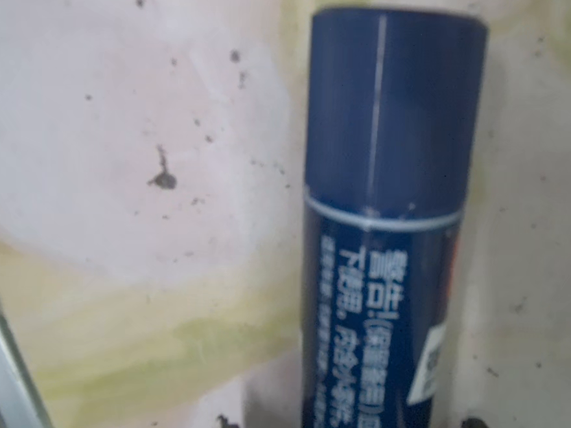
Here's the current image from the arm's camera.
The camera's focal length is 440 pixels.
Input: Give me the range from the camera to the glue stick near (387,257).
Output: 62 millimetres
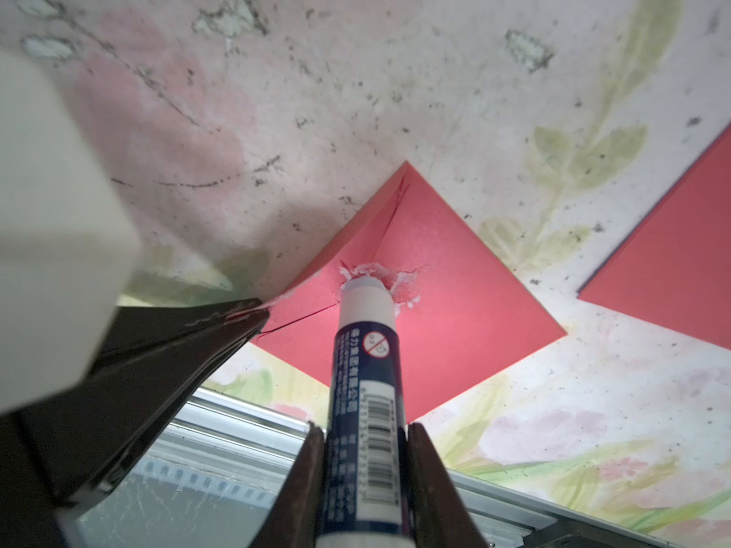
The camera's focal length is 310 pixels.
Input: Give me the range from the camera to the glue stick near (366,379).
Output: 96 millimetres
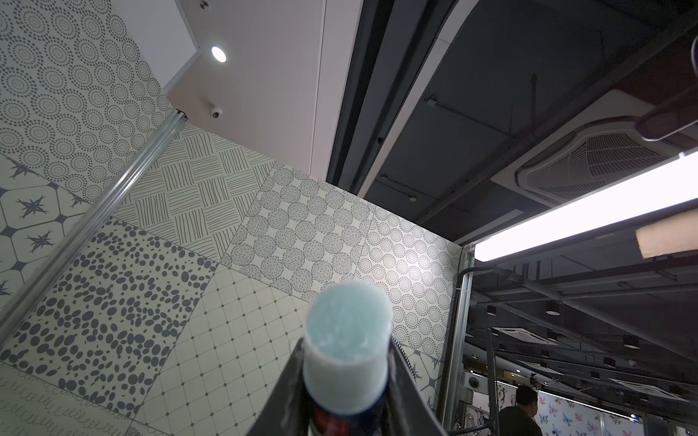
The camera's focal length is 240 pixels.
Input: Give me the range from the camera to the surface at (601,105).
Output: 1370 millimetres
